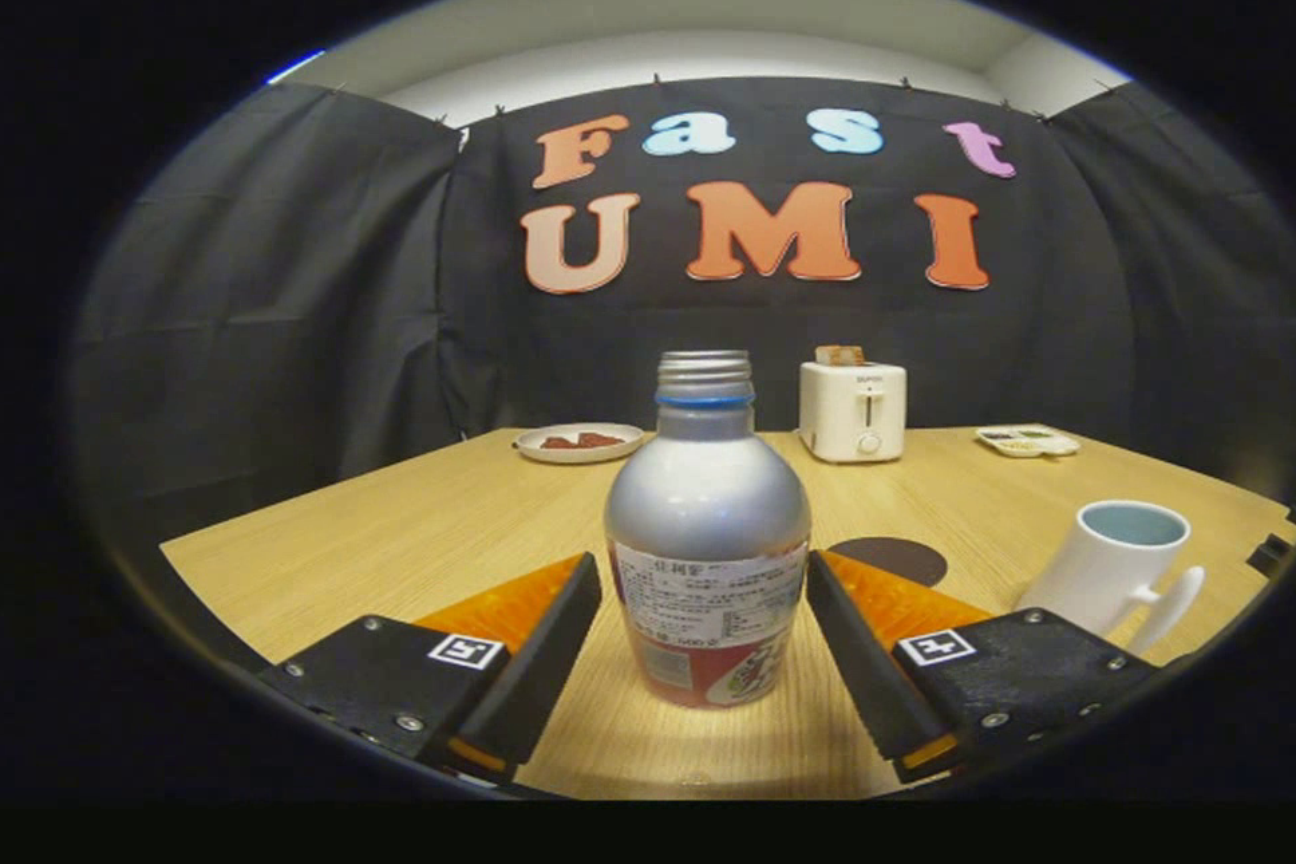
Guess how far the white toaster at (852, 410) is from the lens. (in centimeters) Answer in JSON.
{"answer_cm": 53.7}

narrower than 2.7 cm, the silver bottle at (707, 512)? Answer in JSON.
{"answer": false}

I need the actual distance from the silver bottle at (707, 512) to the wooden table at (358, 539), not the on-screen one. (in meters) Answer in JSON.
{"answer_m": 0.398}

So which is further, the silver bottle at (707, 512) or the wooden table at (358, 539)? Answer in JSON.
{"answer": "wooden table"}

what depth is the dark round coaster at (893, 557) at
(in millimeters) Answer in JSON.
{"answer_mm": 289}

